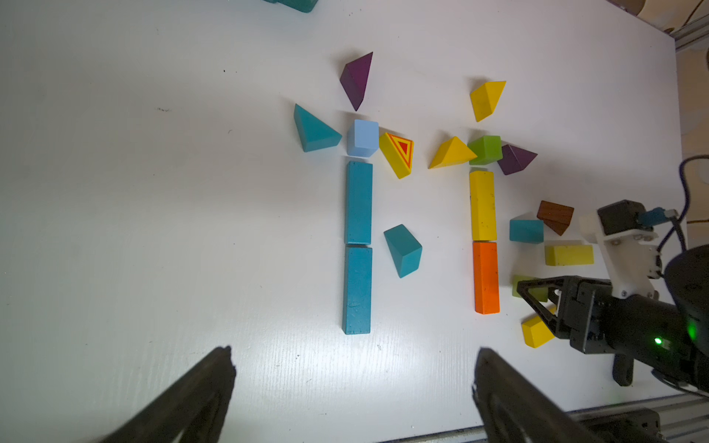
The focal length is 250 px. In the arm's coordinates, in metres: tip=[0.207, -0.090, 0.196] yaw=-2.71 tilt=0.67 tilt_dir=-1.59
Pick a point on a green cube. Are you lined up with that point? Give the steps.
Green cube: at (486, 146)
Going straight down, the gripper lands at: (298, 292)
Error right in the image ≈ 0.237 m
Error up in the image ≈ 0.170 m
Image right, in the arm's axes = (cos(yaw), sin(yaw)) = (cos(-2.71), sin(-2.71)) = (-0.908, -0.418)
Image up, in the arm's axes = (-sin(yaw), cos(yaw)) = (0.418, -0.908)
Move = error right × image right + error up × image up = 0.237 × (-0.908, -0.418) + 0.170 × (0.418, -0.908) = (-0.144, -0.253) m
Target = tip + move = (0.207, -0.090) + (-0.144, -0.253) = (0.063, -0.343) m
Distance to move = √((-0.144)² + (-0.253)²) = 0.291 m
Lined up (within 0.02 m)? 0.291 ≥ 0.02, so no
